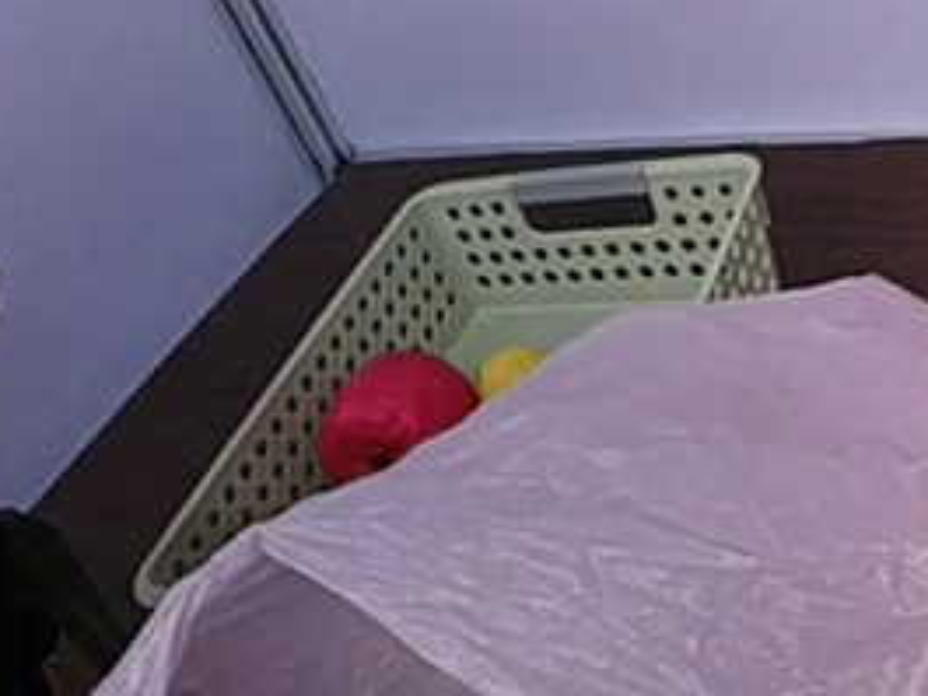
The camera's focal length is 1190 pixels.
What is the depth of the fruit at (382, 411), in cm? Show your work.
Real size: about 7.1 cm
Edge pixels: (324, 448), (452, 369)
Size in pixels = sqrt((452 - 324)^2 + (448 - 369)^2) = 150 px
Depth = focal length * real size / size in pixels = 1190 * 7.1 / 150 = 56.3 cm
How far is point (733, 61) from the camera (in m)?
0.728
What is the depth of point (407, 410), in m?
0.541
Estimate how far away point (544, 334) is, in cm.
65.3
